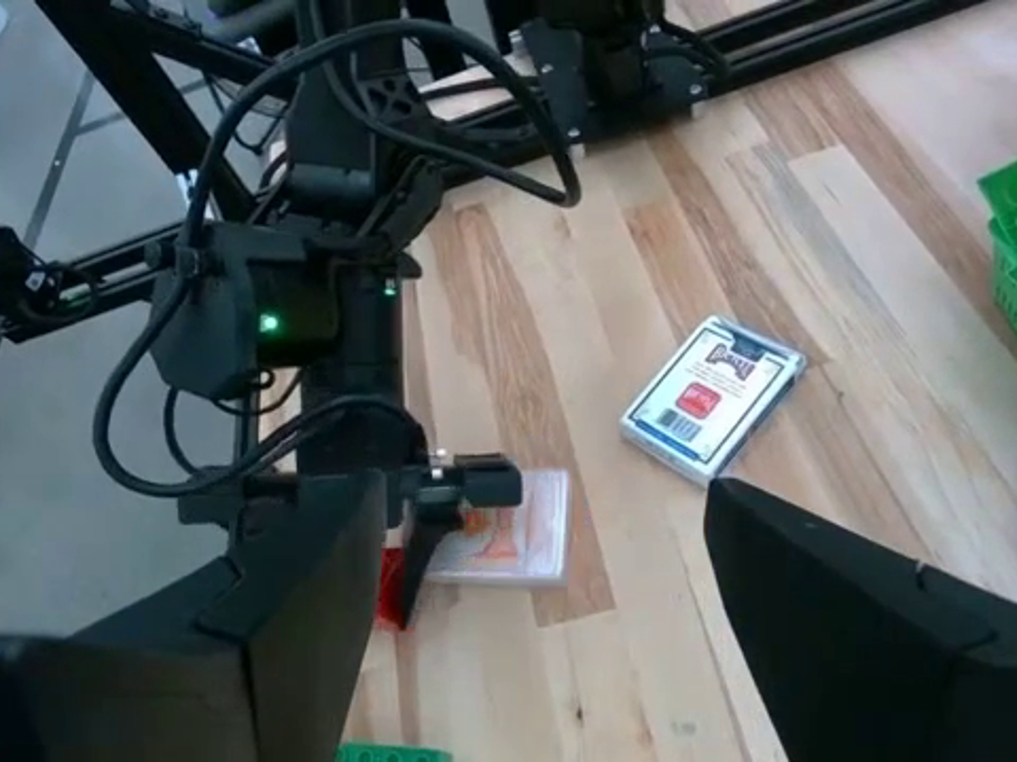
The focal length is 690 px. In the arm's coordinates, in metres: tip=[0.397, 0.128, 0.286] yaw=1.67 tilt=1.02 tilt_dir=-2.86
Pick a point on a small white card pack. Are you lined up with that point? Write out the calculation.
Small white card pack: pixel (505, 528)
Going straight down, the gripper lands: below the image
Offset right in the image ≈ -0.083 m
Offset up in the image ≈ 0.127 m
Image right, in the arm's axes = (cos(yaw), sin(yaw)) = (cos(1.67), sin(1.67)) = (-0.099, 0.995)
Image up, in the arm's axes = (-sin(yaw), cos(yaw)) = (-0.995, -0.099)
Move = offset right × image right + offset up × image up = -0.083 × (-0.099, 0.995) + 0.127 × (-0.995, -0.099) = (-0.118, -0.095) m
Goal = tip + move = (0.397, 0.128) + (-0.118, -0.095) = (0.279, 0.033) m
Length of the move = √((-0.118)² + (-0.095)²) = 0.151 m
Lined up (within 0.02 m)? 0.151 ≥ 0.02, so no
